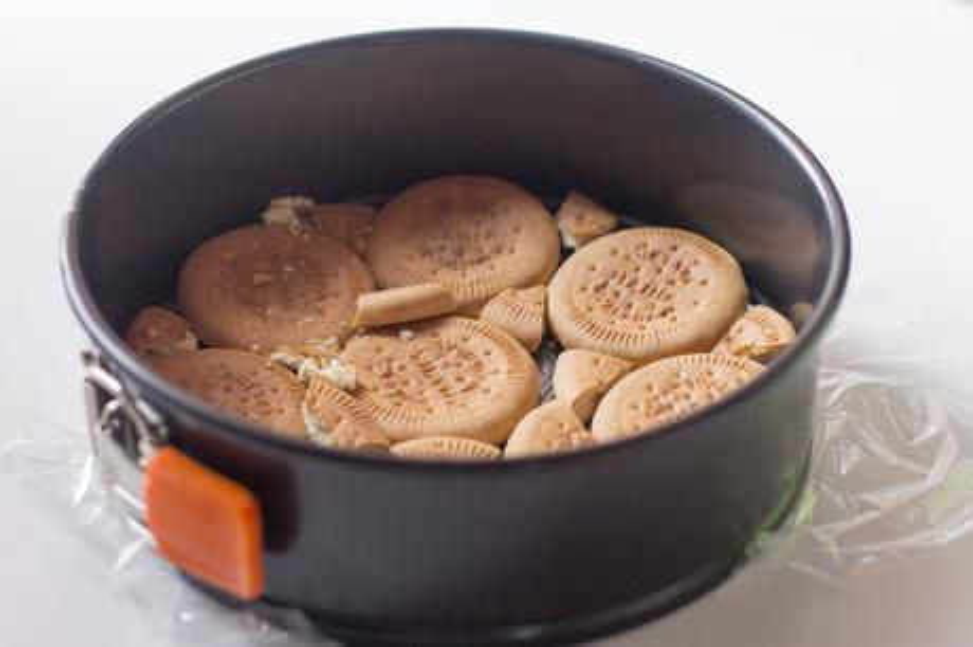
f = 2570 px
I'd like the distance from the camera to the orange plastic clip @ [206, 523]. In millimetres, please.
~677 mm.

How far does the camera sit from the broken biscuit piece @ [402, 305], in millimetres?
~801 mm.

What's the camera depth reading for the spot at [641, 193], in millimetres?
~862 mm.

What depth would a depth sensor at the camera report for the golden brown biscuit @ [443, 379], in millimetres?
~782 mm.

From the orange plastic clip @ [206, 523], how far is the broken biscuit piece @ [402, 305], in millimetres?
~145 mm.

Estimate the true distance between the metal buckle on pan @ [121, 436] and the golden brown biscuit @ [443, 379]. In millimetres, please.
~116 mm.

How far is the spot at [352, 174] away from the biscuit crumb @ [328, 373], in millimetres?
~118 mm.

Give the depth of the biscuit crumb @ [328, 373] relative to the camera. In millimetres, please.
~776 mm.

